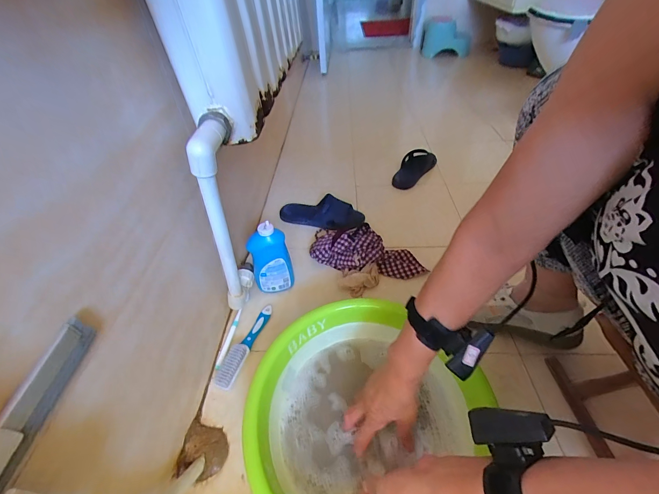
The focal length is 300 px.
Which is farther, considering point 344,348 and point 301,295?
point 301,295

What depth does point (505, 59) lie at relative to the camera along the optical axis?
1.597 meters

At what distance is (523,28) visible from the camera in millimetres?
1639

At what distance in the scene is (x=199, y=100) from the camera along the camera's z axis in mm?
469

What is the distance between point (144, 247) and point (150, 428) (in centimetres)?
24.9

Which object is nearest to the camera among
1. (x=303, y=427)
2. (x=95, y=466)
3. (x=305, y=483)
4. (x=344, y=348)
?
(x=95, y=466)

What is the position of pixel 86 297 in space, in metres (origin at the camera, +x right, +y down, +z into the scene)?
(-0.256, 0.053, 0.317)

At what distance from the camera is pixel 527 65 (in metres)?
1.627

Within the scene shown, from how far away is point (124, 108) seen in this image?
406mm

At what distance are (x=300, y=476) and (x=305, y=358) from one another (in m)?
0.175

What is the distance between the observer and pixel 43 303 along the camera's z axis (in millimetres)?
273

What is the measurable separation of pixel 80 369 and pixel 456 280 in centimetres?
41.4

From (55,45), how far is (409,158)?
963mm

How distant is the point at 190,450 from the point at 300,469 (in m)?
0.186

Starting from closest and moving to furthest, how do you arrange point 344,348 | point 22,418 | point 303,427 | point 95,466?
point 22,418
point 95,466
point 303,427
point 344,348

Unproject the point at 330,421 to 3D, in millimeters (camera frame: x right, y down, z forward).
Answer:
(2, 281, 484)

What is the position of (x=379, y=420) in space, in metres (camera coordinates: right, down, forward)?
(0.069, 0.241, 0.419)

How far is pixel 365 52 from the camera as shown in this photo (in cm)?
233.6

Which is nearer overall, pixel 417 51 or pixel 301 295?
pixel 301 295

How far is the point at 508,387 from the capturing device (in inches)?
22.37

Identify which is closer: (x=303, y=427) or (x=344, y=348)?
(x=303, y=427)

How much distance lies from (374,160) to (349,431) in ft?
5.202

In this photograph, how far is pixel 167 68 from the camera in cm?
43.5
